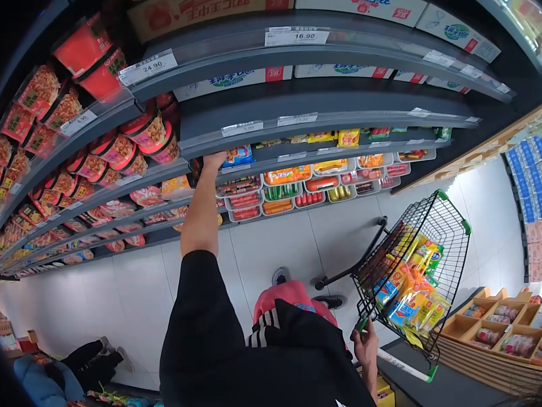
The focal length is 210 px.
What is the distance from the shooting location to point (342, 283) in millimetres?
1355

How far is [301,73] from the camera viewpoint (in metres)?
0.517

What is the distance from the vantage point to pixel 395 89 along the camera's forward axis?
58.2 cm

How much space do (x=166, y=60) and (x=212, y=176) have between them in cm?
32.4

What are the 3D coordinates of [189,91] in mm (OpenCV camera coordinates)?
(-236, -313, 498)

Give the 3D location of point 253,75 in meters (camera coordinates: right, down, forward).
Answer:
(-0.056, -0.351, 0.497)

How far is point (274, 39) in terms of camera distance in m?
0.246

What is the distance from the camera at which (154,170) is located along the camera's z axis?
55.6cm

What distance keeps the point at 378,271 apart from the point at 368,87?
0.756 meters

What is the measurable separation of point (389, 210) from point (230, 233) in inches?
49.66

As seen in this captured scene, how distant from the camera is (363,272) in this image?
0.994 meters

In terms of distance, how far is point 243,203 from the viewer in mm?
1152

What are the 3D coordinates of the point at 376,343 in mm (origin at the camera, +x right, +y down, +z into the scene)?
(299, 410, 451)

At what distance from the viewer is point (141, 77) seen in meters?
0.240

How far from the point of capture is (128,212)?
768 mm
